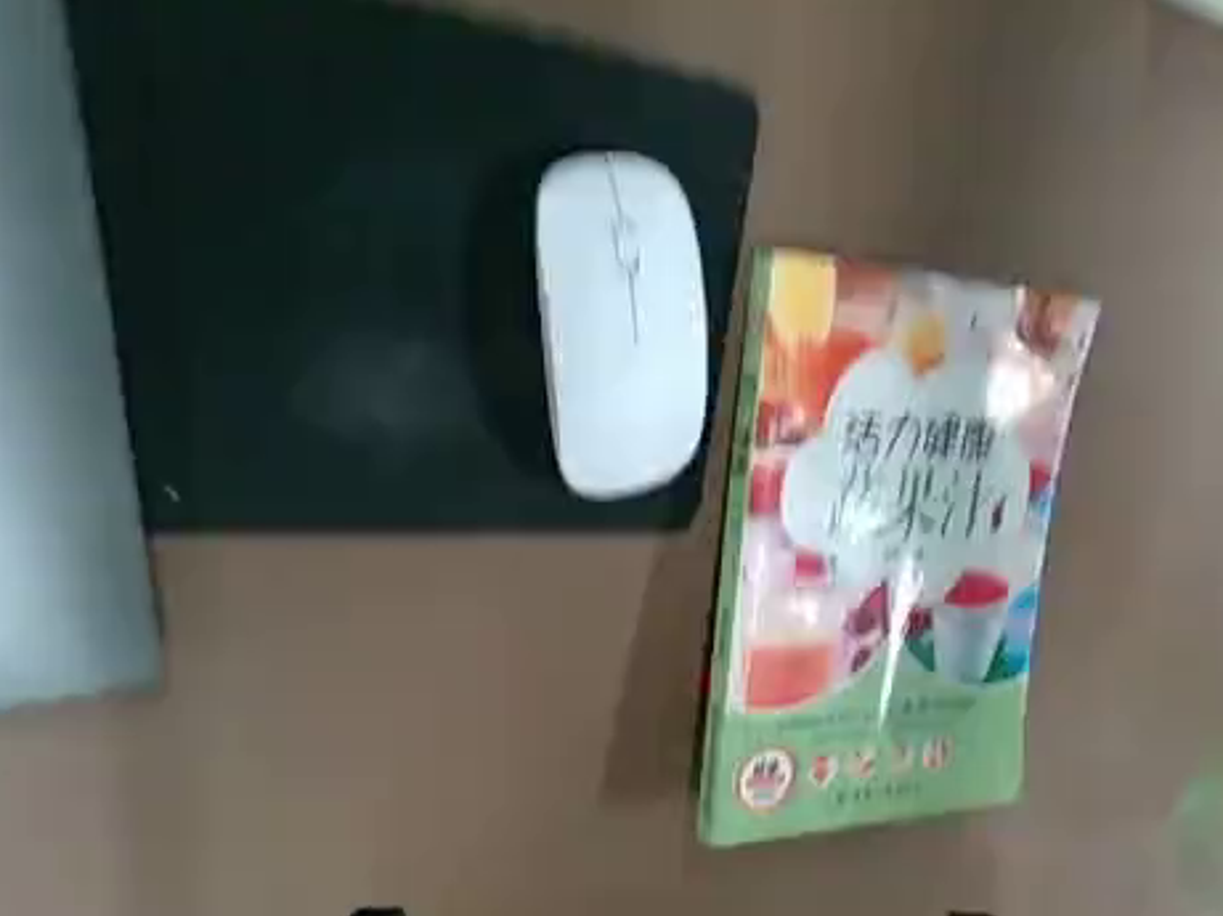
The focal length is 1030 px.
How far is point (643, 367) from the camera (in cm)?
34.9
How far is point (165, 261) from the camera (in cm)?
28.6
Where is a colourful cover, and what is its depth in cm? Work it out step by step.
Location: (905, 399)
Edge pixels: (840, 827), (929, 274)
Apparent size = sqrt((929 - 840)^2 + (827 - 274)^2) = 560 px
Physical size: about 24.1 cm
Distance from the camera = focal length * physical size / apparent size = 1030 * 24.1 / 560 = 44.3 cm
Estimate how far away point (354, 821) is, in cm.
37.9
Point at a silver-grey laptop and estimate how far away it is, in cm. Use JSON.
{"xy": [17, 561], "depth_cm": 28.6}
